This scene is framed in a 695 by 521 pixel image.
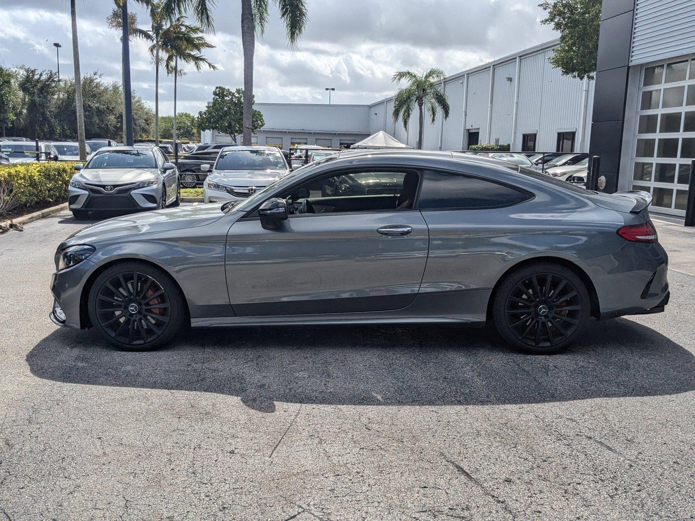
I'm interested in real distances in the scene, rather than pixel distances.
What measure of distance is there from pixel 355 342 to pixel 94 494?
256 centimetres

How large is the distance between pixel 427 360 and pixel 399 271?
2.26 ft

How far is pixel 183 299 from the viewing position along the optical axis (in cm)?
475

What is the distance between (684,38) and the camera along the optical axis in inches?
544

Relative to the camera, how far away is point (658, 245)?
488 cm

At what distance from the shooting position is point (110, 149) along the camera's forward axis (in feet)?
46.2

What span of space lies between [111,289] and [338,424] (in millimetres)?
2167

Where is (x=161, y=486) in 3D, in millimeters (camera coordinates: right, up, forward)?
(-859, -1042, 2936)

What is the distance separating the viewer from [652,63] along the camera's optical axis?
15.3 m

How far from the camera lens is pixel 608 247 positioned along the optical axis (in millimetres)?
4629

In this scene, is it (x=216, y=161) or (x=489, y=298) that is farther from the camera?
(x=216, y=161)

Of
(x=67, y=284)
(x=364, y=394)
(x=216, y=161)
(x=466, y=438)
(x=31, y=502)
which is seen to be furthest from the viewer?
(x=216, y=161)

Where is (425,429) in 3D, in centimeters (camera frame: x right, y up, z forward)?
(43, -94, 354)

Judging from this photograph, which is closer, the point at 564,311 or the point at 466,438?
the point at 466,438

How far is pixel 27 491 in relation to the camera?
2881mm

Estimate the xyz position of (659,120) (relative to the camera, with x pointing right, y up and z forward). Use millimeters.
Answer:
(7477, 3361, 15258)

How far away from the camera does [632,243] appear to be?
4.67m

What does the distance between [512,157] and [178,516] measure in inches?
664

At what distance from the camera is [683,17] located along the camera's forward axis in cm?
1380

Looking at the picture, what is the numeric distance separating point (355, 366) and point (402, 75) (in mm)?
41742

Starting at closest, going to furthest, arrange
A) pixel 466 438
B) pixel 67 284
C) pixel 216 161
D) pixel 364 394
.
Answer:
1. pixel 466 438
2. pixel 364 394
3. pixel 67 284
4. pixel 216 161

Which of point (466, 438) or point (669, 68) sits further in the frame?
point (669, 68)

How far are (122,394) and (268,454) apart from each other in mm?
1277
